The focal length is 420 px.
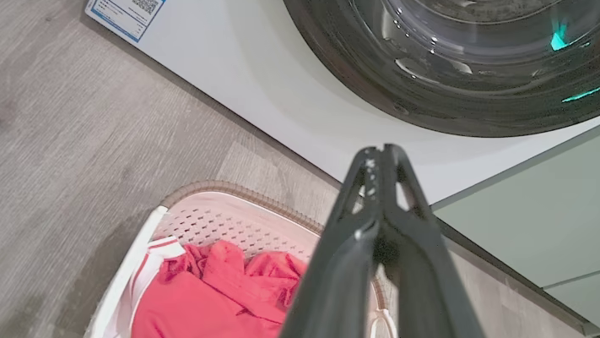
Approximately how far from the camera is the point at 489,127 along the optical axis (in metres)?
0.516

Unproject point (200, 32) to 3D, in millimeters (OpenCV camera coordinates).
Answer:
(-131, -181, 569)

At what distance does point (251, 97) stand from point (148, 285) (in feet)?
0.948

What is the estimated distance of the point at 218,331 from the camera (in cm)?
49.0

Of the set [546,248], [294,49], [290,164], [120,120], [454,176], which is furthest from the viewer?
[546,248]

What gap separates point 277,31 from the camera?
0.531m

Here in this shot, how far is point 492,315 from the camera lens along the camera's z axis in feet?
3.039

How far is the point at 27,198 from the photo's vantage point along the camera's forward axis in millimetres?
511

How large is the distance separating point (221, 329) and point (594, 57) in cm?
51.6

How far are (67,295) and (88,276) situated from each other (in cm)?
2.5

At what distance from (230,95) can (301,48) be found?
15.9cm

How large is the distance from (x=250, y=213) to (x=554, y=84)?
1.284 feet

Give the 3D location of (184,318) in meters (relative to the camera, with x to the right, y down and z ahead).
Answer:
(-0.113, 0.149, 0.479)

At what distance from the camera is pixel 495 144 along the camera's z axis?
23.07 inches

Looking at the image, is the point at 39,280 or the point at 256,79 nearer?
the point at 39,280

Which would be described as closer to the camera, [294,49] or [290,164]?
[294,49]

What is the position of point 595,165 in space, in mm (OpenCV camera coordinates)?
(470, 2, 590)

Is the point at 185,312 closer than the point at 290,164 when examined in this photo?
Yes

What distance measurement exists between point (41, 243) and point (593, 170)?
2.451ft

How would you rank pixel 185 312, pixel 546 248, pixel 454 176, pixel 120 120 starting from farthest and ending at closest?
pixel 546 248 > pixel 454 176 > pixel 120 120 > pixel 185 312

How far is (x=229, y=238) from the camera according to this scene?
0.547 metres

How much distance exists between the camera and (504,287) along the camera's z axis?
1006 mm

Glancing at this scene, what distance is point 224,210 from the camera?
0.500 metres
